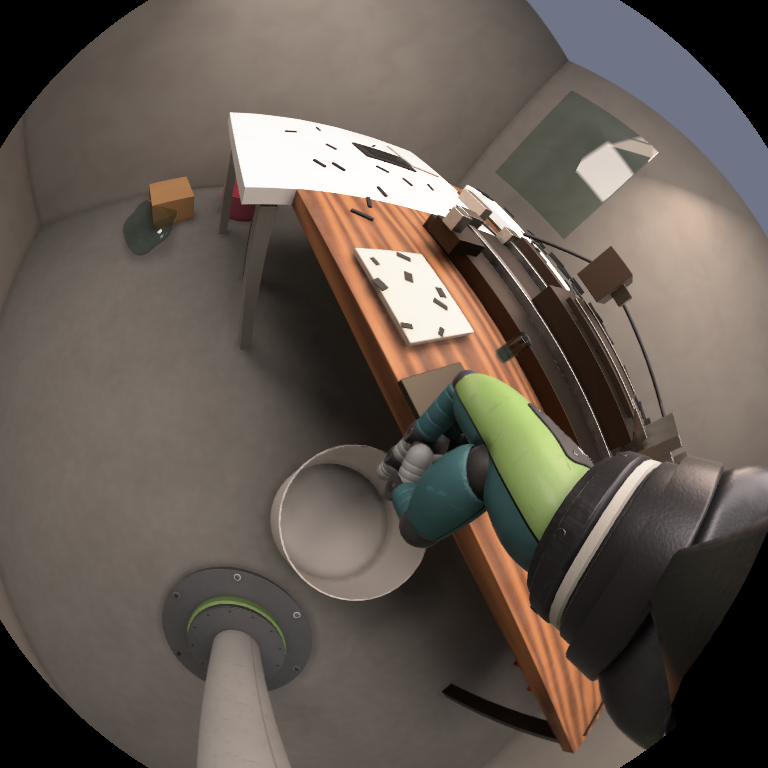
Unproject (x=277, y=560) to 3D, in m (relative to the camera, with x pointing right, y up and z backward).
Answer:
(-0.381, -0.632, -0.778)

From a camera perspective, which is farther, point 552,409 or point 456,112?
point 456,112

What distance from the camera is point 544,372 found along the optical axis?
54.2 cm

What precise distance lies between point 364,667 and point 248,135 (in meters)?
2.07

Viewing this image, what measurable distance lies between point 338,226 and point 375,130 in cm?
207.6

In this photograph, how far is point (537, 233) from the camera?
6.703 ft

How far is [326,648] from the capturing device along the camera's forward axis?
666 mm

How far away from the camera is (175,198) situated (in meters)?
1.01

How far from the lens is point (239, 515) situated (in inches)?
31.20

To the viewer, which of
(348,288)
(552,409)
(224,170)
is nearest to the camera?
(348,288)

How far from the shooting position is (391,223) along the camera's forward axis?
2.036 ft

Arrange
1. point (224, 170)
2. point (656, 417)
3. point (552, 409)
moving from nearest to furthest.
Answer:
point (552, 409)
point (224, 170)
point (656, 417)

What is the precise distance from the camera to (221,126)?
39.48 inches

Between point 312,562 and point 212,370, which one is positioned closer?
point 312,562

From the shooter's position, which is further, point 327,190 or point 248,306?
point 248,306

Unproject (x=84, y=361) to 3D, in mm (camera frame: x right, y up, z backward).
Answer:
(-1291, 97, -650)

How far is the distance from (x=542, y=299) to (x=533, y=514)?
0.71 meters

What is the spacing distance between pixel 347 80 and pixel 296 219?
1207mm

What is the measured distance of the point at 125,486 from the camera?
606mm

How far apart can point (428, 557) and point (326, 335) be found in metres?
1.17

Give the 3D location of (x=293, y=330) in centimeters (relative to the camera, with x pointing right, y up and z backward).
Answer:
(-43.6, 25.8, -124.2)

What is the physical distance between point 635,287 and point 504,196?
5.169 ft

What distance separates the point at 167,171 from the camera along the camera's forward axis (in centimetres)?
106.0
